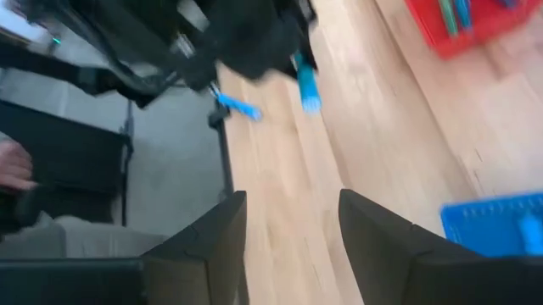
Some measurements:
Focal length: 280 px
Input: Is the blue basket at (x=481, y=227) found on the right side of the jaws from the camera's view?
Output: yes
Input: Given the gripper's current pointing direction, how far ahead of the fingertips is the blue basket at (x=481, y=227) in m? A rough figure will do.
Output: 0.15m
